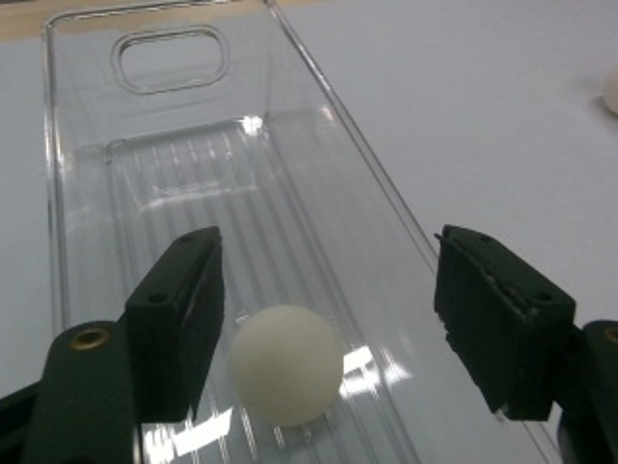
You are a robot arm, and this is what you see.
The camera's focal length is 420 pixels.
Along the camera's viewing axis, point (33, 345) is 6.5 in out.
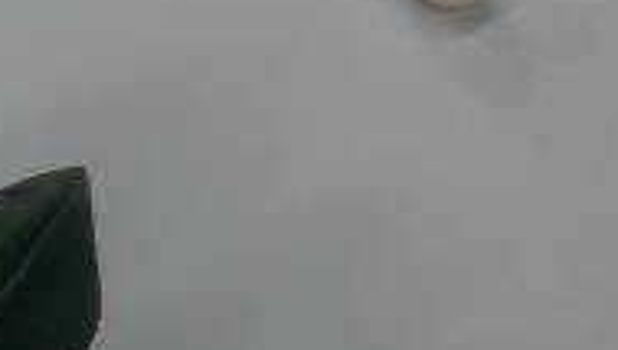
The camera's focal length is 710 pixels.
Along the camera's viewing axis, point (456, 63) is 10.0 in out.
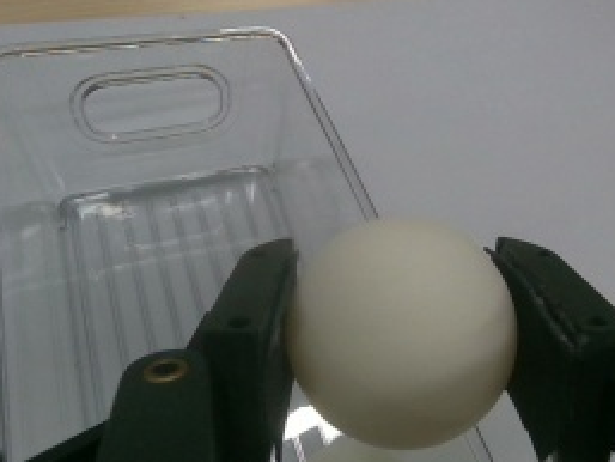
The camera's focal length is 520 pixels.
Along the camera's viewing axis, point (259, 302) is 3.0 in out.
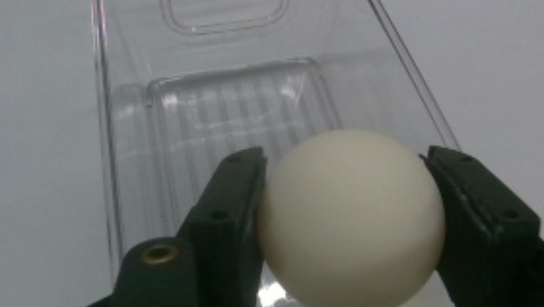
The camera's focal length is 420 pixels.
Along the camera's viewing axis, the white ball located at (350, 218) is 2.7 in out.
